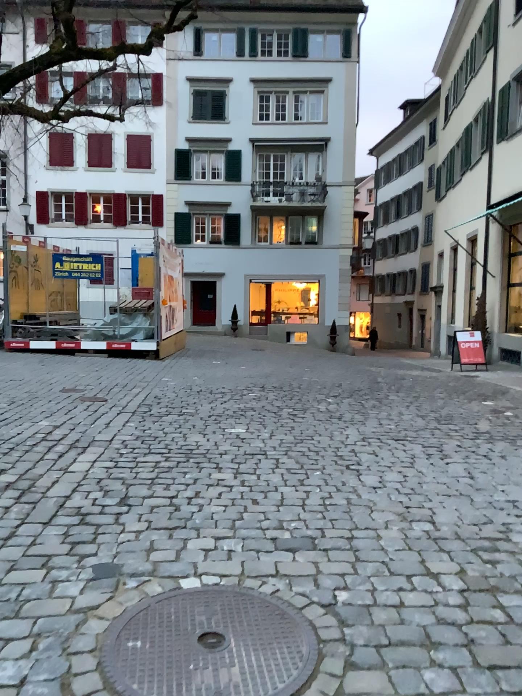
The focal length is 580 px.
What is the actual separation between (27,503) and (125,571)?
1.12m

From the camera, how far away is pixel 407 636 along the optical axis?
2.11 meters

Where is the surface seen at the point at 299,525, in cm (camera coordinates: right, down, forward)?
(21, 101, 314)

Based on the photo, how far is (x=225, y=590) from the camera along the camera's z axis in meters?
2.40

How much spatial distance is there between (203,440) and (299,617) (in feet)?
9.25

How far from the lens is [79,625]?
2135mm

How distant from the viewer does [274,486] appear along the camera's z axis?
150 inches

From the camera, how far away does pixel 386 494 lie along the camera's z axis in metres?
3.69

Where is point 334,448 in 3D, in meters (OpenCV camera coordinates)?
(0.62, 0.90, 4.82)

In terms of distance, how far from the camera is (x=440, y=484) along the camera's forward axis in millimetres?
3939

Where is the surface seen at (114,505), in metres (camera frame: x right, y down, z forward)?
(-0.85, 0.96, 3.36)

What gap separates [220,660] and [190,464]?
2334 millimetres

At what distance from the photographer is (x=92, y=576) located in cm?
250

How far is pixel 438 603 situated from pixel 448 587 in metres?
0.17

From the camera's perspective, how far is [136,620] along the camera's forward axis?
85.4 inches

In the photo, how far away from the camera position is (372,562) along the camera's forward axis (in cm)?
270
